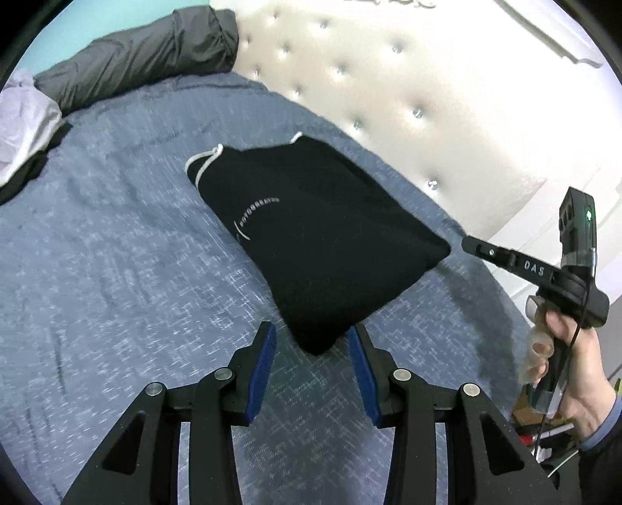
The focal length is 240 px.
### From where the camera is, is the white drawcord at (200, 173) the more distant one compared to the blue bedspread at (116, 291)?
Yes.

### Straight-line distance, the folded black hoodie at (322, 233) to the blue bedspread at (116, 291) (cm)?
23.3 cm.

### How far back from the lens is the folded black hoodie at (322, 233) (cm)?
23.3 cm.

